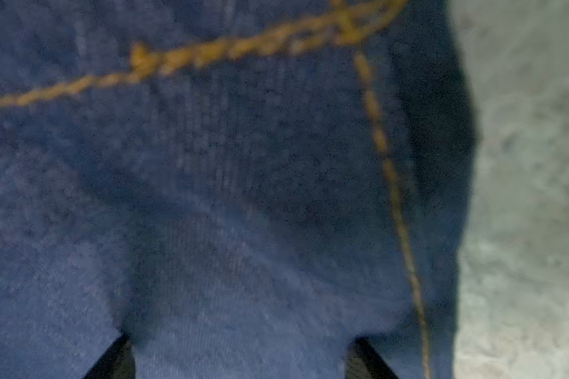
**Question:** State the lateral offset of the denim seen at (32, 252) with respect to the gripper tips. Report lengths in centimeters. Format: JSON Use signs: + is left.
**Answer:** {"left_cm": 5}

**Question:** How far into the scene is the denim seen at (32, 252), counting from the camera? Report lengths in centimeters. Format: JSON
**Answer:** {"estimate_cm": 8}

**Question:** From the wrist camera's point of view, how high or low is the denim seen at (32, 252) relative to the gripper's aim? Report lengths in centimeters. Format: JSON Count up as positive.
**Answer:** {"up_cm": 3}

